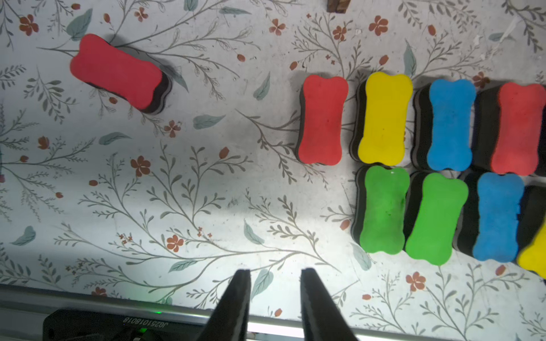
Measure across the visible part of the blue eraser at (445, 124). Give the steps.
Physical span ≈ 3.0 cm
Edges: (432, 124), (469, 125)
Span in the image = √((469 − 432)² + (125 − 124)²) = 37 px
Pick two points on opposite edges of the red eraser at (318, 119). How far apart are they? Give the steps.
Physical span ≈ 3.3 cm
Edges: (300, 118), (341, 122)
Span in the image = √((341 − 300)² + (122 − 118)²) = 41 px
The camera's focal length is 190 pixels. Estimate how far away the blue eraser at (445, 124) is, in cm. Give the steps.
Distance = focal length × physical span ÷ span in the image = 190 × 3.0 ÷ 37 = 15.4 cm
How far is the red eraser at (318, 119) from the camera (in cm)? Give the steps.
Distance = focal length × physical span ÷ span in the image = 190 × 3.3 ÷ 41 = 15.3 cm
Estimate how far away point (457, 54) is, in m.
0.172
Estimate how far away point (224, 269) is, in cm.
18.7
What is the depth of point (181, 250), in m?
0.187
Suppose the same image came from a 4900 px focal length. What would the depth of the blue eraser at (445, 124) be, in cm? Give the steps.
Distance = focal length × physical span ÷ span in the image = 4900 × 3.0 ÷ 37 = 397.3 cm
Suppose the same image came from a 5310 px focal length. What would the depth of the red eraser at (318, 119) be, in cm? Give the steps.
Distance = focal length × physical span ÷ span in the image = 5310 × 3.3 ÷ 41 = 427.4 cm
